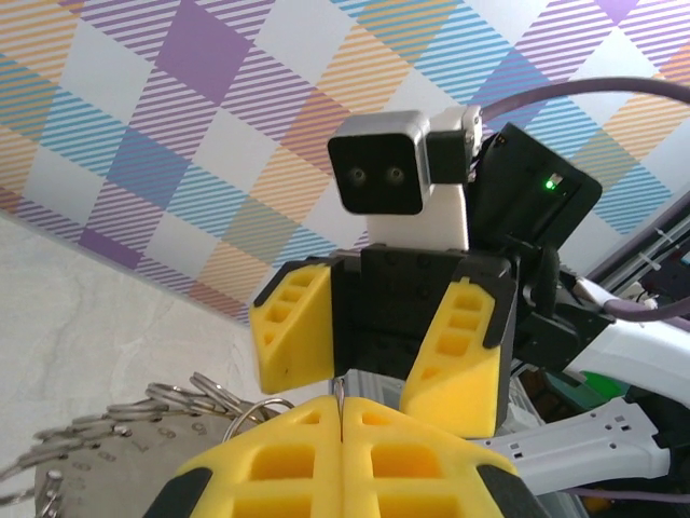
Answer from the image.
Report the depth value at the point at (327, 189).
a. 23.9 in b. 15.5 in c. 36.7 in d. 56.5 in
a

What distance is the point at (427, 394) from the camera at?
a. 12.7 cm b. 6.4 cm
a

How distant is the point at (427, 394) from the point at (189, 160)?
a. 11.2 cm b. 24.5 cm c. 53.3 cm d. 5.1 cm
c

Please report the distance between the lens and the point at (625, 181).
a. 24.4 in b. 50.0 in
a

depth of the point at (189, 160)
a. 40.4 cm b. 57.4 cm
b

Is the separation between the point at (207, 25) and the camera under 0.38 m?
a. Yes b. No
b

